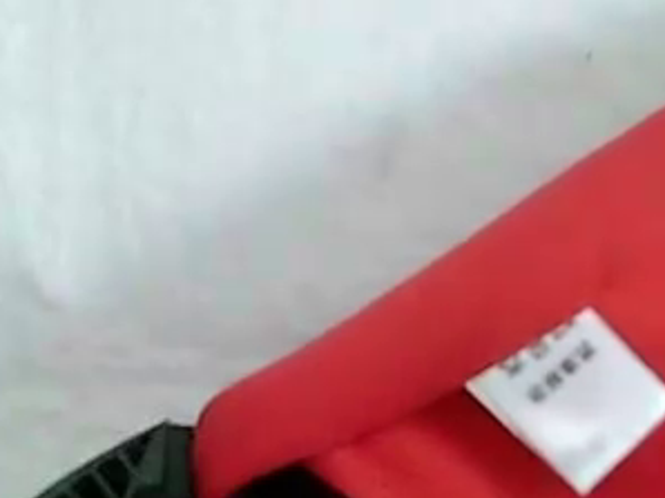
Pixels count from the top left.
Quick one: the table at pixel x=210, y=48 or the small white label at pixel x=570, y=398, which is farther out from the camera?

table

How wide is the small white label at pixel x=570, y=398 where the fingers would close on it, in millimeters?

19

